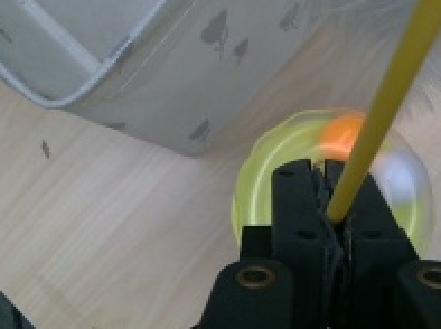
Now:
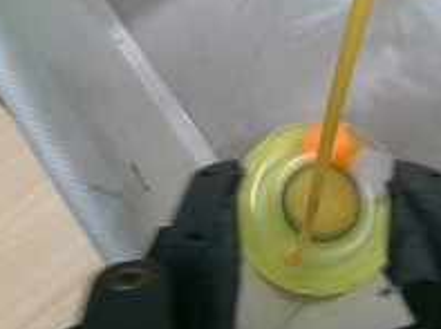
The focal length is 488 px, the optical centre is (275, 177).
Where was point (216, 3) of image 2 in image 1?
out of view
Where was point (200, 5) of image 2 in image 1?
out of view
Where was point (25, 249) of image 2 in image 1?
out of view
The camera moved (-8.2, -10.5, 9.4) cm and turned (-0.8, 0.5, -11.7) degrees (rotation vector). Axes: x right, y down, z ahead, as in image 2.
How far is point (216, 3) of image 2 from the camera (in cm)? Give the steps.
Match in image 1: out of view, so can't triangulate
Depth by eye ≈ 30.1 cm
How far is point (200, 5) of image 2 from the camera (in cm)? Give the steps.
Match in image 1: out of view, so can't triangulate
Depth by eye ≈ 30.2 cm
